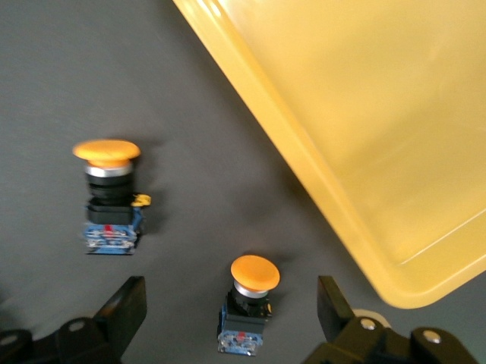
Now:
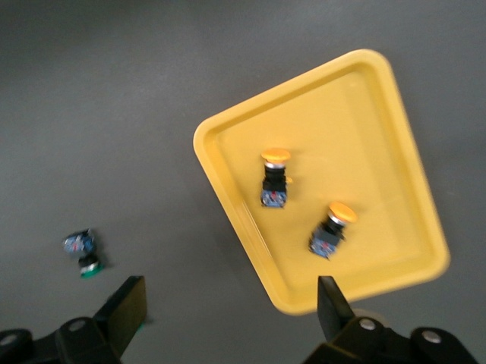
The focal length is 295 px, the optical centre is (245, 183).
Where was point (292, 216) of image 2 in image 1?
[385, 115]
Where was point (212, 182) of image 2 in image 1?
[219, 56]
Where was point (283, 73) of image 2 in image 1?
out of view
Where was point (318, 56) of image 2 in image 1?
out of view
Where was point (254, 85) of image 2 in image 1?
out of view
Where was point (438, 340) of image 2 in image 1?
on the gripper
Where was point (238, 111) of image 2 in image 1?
out of view
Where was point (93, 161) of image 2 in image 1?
out of view
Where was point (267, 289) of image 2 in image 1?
[371, 274]
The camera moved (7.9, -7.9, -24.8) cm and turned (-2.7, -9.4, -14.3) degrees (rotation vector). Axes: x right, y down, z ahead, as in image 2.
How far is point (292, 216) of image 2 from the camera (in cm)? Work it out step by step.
Match in image 1: (385, 115)
Lens distortion: small
Without the rotation = (385, 115) rotated by (2.7, 9.4, 14.3) degrees = (468, 140)
Disparity in x = 468 - 292 = 176 px
Pixels from centre = 468 - 245 = 223 px
Depth = (focal length · move right - pixels from centre · move ahead) / disparity = (295 · 7.9 - 223 · (-24.8)) / 176 = (2330.5 - (-5530.4)) / 176 = 7860.9 / 176 = 44.7 cm
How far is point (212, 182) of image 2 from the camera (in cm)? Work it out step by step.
Match in image 1: (219, 56)
Lens distortion: small
Without the rotation = (219, 56) rotated by (2.7, 9.4, 14.3) degrees = (302, 42)
Disparity in y = 42 - 182 = -140 px
Pixels from centre = 42 - 183 = -141 px
Depth = (focal length · move down - pixels from centre · move ahead) / disparity = (295 · (-7.9) - (-141) · (-24.8)) / (-140) = (-2330.5 - 3496.8) / (-140) = -5827.3 / (-140) = 41.6 cm
